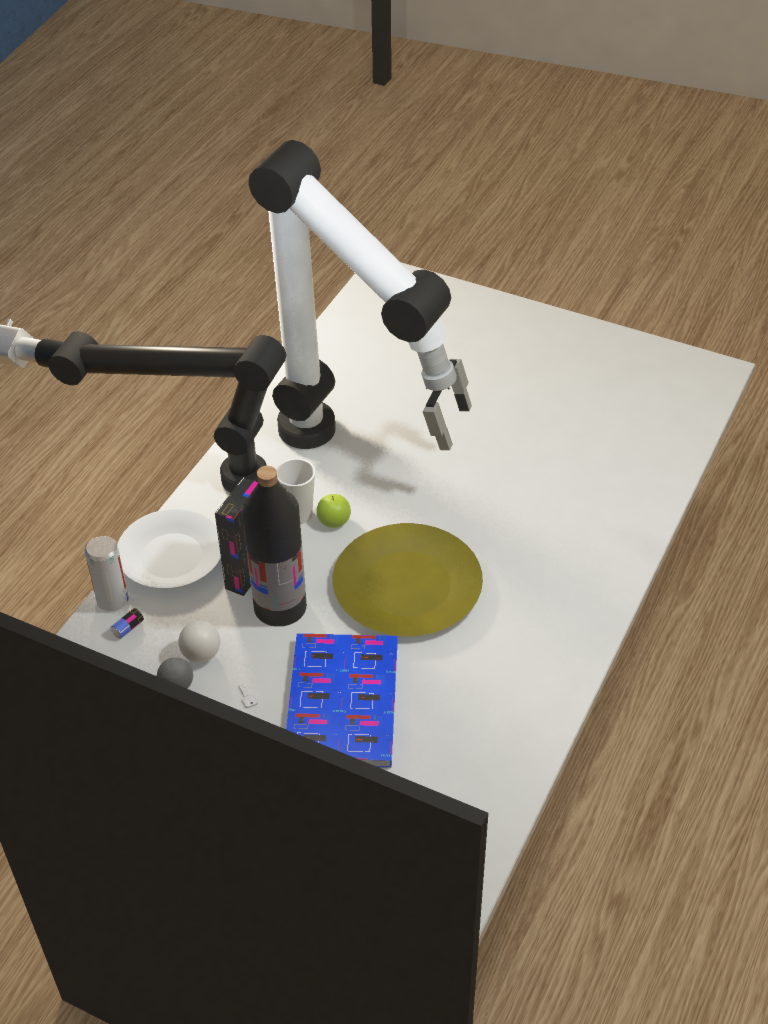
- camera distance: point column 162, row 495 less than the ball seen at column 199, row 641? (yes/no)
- no
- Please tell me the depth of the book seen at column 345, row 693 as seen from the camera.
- 223 cm
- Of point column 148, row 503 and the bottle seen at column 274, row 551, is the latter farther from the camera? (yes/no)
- no
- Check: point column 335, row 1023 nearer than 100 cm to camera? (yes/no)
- no
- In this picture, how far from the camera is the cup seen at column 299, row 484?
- 242 cm
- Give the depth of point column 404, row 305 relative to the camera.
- 225 cm
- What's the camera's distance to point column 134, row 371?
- 241 cm
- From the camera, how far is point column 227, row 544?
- 231 cm
